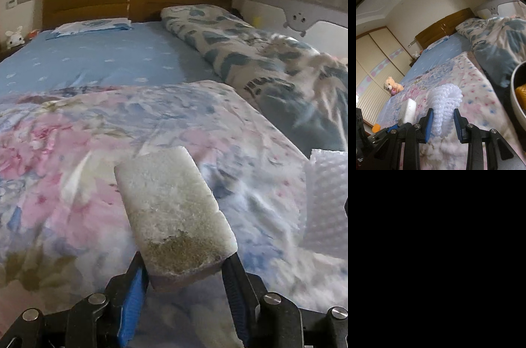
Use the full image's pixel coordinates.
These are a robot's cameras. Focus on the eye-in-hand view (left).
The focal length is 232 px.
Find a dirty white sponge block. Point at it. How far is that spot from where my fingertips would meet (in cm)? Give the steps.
Where the fingertips would meet: pixel (183, 257), depth ≈ 13.1 cm
Dirty white sponge block: pixel (173, 206), depth ≈ 11.6 cm
Forward = object depth - fingertip depth = 11.6 - 13.1 = -1.5 cm
Right of the fingertips ≈ -0.5 cm
Down from the fingertips ≈ -3.0 cm
Straight-line distance = √(forward² + right² + down²) = √((-1.5)² + (-0.5)² + (-3.0)²) = 3.4 cm
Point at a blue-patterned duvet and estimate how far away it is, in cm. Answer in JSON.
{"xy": [308, 78], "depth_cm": 45.0}
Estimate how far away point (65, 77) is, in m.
0.627
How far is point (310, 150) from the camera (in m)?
0.346
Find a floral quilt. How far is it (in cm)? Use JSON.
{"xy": [45, 195], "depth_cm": 19.8}
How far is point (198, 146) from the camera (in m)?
0.266
